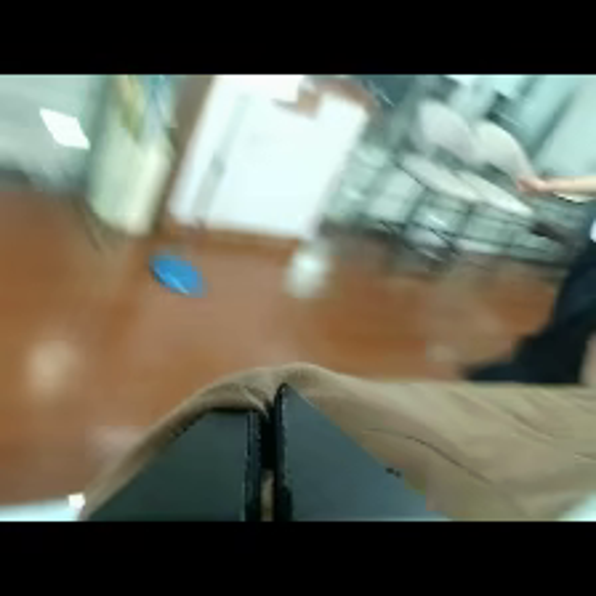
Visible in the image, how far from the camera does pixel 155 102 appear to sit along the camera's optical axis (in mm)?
2447

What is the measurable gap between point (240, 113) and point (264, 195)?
46.6cm

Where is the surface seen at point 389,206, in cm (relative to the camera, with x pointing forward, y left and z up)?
(356.7, -62.4, 57.1)

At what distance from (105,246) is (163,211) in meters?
0.385

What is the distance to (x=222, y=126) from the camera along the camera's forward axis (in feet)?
8.739

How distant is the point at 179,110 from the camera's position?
8.696 feet

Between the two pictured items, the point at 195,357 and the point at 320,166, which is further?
the point at 320,166

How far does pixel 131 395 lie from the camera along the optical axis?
74.71 inches

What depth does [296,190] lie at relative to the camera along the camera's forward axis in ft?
10.134

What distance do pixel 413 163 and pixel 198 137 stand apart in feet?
4.229

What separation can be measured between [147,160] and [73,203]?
16.03 inches

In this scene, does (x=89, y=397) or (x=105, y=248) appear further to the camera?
(x=105, y=248)

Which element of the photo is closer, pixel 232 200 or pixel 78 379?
pixel 78 379

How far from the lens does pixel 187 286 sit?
8.357 feet

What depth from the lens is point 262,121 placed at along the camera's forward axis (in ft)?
8.973

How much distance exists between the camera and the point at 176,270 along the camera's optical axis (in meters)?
2.614

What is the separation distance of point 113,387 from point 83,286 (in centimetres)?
51.7

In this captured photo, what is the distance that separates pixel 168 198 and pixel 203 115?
39.4 cm

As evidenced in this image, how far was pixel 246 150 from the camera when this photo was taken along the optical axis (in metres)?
2.804

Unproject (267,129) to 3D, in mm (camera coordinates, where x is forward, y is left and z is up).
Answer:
(2774, 45, 779)

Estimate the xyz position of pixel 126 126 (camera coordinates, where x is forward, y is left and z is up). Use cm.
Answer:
(247.0, 58.5, 70.4)
